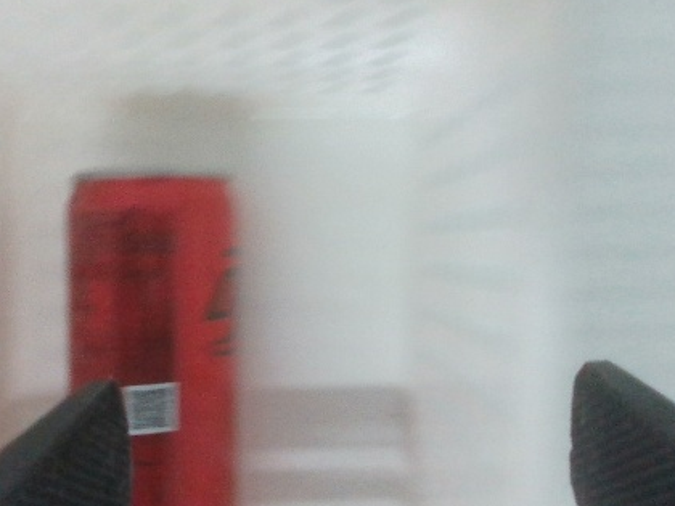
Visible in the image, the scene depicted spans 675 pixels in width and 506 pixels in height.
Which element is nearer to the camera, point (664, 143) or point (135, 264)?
point (135, 264)

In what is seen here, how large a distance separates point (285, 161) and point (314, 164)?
0.011 meters

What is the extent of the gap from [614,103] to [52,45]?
20.8 centimetres

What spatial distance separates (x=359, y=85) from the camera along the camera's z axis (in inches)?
10.10

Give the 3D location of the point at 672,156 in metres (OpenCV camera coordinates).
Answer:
(0.132, -0.038, 0.288)

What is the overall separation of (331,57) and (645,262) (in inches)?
5.86

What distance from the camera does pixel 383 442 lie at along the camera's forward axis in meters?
0.272

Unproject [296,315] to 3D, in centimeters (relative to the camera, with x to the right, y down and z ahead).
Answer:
(-1.5, 2.3, 27.0)

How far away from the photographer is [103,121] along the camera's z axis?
26.5 centimetres

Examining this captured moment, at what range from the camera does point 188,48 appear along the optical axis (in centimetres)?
22.9

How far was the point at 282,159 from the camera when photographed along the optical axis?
0.269 m

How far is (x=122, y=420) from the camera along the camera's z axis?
0.118 m

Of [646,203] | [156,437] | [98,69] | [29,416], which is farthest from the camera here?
[646,203]

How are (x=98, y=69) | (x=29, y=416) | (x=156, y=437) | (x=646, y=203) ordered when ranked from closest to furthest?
(x=156, y=437) < (x=98, y=69) < (x=29, y=416) < (x=646, y=203)

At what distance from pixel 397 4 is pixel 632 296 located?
6.03 inches

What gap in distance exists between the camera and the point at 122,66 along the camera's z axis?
242 millimetres

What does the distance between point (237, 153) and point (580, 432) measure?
0.594ft

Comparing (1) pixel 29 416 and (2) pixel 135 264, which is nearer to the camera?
(2) pixel 135 264

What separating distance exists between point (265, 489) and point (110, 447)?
0.167 meters

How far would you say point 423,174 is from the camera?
0.278 metres

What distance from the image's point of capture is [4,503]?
0.082 meters

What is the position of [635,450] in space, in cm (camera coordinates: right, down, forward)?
(4.0, 2.7, 9.9)

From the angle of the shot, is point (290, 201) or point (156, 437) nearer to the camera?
point (156, 437)
